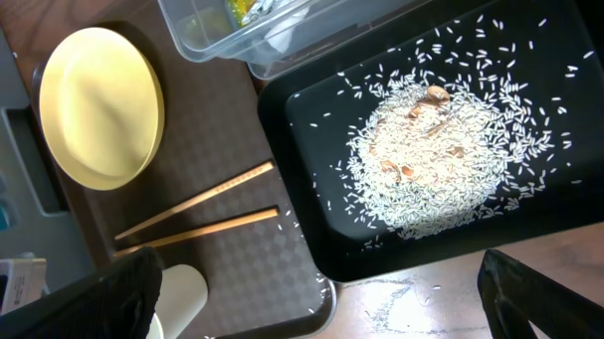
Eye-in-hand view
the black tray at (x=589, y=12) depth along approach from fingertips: 18.7 cm
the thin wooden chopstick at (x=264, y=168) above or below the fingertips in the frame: Above
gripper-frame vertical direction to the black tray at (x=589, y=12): Up
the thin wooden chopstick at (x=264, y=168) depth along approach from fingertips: 22.3 cm
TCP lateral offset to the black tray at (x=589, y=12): Right 19.9 cm
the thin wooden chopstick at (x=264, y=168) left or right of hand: Left
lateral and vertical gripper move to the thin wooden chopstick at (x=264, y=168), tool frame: Left 5.4 cm, down 7.5 cm
